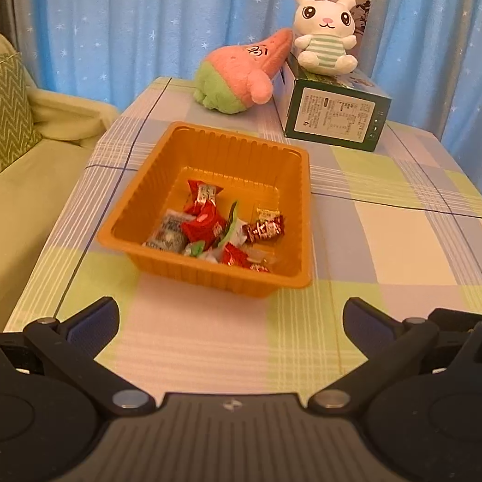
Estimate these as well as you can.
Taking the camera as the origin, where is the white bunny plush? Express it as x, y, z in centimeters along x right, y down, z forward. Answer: [17.8, -37.3, 57.5]
